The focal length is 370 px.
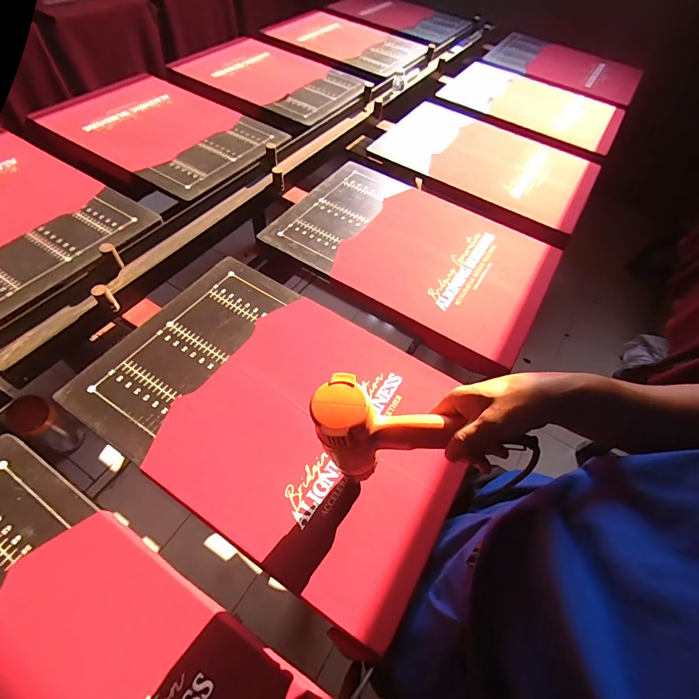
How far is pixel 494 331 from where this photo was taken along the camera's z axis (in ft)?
2.43

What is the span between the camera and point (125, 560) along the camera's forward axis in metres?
0.46

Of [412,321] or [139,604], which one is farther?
[412,321]

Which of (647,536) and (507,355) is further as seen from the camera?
(507,355)

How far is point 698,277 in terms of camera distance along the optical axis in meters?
1.36

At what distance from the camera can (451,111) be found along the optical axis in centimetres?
136.4

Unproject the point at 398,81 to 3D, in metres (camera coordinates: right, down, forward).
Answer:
(0.175, -0.955, 1.320)

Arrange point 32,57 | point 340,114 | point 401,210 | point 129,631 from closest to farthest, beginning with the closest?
1. point 129,631
2. point 401,210
3. point 340,114
4. point 32,57

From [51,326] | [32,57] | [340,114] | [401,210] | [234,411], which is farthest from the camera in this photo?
[32,57]

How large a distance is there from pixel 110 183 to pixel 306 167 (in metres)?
0.56

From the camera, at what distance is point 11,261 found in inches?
29.22

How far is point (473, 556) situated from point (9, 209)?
1174 millimetres

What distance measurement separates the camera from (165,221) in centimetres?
85.6

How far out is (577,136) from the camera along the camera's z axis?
5.323 ft

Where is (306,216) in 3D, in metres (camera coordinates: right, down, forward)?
(-0.104, -0.319, 0.891)

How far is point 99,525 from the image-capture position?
1.574ft

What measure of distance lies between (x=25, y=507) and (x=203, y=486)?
0.737ft

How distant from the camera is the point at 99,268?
70.0 cm

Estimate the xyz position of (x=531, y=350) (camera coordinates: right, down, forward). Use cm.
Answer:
(100.3, 0.5, 204.2)

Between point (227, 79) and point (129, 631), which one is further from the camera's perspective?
point (227, 79)

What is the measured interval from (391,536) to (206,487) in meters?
0.27

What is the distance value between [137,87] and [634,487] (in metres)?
1.67

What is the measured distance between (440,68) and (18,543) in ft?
6.21
